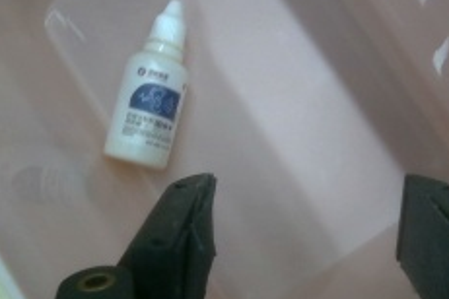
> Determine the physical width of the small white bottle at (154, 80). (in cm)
2.8 centimetres
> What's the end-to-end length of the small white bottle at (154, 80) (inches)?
3.2 inches
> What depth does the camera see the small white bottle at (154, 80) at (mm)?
189 millimetres
